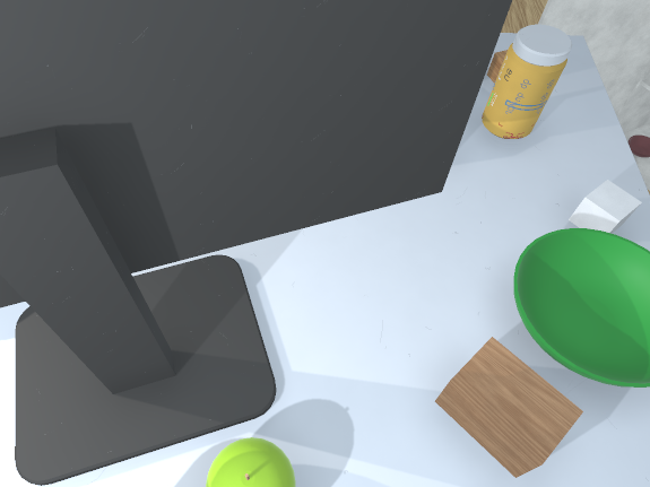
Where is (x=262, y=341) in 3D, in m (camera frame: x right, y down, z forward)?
(-0.058, 0.090, 0.461)

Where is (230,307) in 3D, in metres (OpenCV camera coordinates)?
(-0.091, 0.062, 0.477)

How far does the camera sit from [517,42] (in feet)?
1.805

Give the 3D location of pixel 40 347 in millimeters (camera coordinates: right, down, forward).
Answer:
(-261, 96, 443)

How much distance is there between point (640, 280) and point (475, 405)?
22.7cm

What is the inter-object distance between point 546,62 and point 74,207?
0.497 metres

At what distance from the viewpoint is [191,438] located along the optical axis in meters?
0.415

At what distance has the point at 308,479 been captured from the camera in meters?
0.406

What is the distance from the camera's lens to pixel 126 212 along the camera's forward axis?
291 millimetres

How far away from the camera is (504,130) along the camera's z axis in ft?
2.035

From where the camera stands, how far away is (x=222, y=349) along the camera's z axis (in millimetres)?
453

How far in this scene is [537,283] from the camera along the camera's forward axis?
50.8 centimetres

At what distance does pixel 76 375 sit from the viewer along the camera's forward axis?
0.431 m

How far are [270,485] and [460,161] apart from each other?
0.424 meters

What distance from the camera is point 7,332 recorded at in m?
0.460
